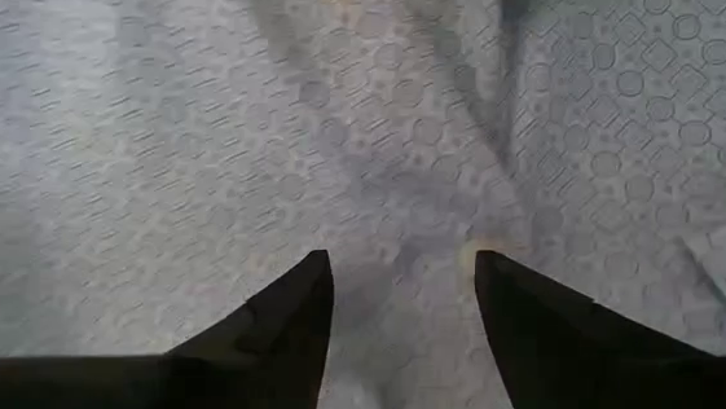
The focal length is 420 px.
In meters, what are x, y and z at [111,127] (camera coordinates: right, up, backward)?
(-0.091, 0.028, -0.150)

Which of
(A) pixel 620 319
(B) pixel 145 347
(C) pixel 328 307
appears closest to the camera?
(A) pixel 620 319

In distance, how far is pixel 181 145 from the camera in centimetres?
14.5

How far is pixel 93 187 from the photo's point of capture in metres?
0.147

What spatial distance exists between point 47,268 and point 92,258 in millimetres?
17

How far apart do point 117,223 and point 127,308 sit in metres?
0.029

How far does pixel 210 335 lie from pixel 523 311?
2.23 inches

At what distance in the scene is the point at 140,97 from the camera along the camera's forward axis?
0.494ft

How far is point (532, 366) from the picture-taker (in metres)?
0.078

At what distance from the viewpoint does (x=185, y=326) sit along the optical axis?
0.133 m

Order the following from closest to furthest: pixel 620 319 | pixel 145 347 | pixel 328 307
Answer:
pixel 620 319, pixel 328 307, pixel 145 347

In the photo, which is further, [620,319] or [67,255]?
[67,255]

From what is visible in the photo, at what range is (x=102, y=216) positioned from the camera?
0.475ft

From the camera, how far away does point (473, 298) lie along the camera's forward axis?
118 mm

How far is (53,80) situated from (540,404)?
189mm

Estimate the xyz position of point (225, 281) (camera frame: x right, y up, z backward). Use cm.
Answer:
(-4.4, -2.5, -13.4)

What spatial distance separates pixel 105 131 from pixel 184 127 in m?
0.031

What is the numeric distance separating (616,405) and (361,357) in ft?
0.245

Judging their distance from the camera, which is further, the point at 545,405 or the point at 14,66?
the point at 14,66

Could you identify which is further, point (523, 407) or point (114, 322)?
point (114, 322)

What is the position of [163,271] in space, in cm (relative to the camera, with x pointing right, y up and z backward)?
(-6.6, -2.2, -13.8)

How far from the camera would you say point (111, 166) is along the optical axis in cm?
14.8

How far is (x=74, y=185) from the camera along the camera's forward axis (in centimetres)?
14.8
